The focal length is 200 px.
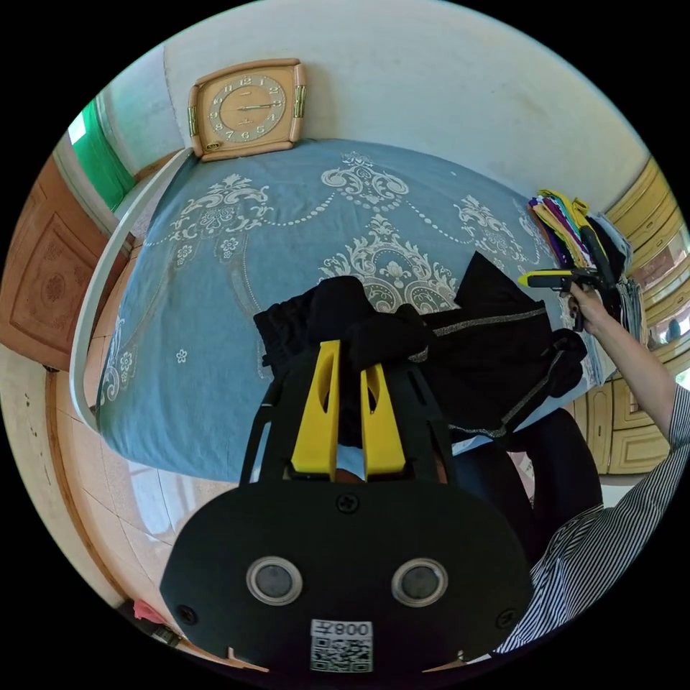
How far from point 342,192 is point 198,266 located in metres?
0.36

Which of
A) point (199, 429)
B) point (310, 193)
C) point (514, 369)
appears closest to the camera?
point (199, 429)

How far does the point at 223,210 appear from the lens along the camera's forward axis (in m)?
0.34

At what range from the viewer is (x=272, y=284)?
311mm

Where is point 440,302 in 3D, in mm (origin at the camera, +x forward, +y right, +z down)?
(345, 170, -89)

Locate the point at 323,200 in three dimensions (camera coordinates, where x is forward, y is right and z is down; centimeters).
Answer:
(38.0, -5.5, -33.7)

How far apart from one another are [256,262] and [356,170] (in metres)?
0.40

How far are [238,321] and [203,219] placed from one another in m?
0.30

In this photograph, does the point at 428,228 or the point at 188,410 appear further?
the point at 428,228

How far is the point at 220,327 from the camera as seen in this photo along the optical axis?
0.28 meters

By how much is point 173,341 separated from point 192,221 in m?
0.30

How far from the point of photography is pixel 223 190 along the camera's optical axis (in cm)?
36.2

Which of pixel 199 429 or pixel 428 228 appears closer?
pixel 199 429

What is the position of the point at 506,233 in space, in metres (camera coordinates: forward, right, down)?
(0.457, 0.503, -0.369)

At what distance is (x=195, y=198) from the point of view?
0.35 m

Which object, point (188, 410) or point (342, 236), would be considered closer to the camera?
point (188, 410)

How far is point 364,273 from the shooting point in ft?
1.11

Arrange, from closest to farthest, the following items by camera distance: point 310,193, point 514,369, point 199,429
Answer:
point 199,429
point 514,369
point 310,193

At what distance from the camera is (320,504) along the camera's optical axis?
0.153 ft

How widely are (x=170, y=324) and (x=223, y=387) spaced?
160mm

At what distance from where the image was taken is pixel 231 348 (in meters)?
0.27

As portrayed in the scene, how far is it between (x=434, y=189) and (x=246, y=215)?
515 millimetres

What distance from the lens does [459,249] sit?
394 millimetres
